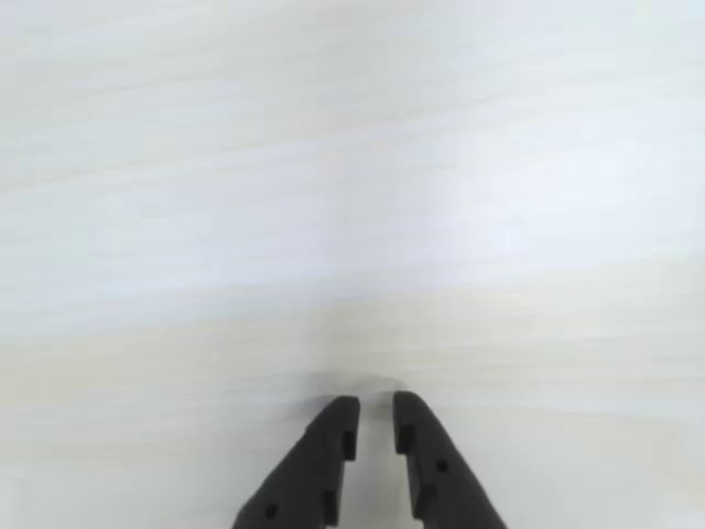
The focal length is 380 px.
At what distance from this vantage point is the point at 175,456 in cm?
14.0

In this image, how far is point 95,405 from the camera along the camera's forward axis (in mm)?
141

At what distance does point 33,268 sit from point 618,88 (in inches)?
8.24

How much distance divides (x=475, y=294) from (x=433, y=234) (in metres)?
0.02

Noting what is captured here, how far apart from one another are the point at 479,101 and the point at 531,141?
2.1 centimetres

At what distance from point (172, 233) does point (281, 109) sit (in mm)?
58

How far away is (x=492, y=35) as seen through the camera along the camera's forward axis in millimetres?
124

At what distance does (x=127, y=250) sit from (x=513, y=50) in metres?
0.15

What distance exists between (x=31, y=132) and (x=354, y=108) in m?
0.12

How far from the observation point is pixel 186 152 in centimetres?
13.5

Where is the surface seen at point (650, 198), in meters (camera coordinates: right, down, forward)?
(0.102, -0.028, 0.118)

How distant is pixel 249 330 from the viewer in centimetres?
13.4

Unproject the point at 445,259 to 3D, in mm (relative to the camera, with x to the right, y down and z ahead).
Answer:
(41, -10, 127)

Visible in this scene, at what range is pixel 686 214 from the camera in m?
0.12

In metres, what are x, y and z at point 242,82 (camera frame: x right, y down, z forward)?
(-0.027, -0.072, 0.133)

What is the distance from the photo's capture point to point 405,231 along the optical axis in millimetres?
128

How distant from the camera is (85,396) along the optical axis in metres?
0.14

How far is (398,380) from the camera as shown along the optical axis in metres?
0.13
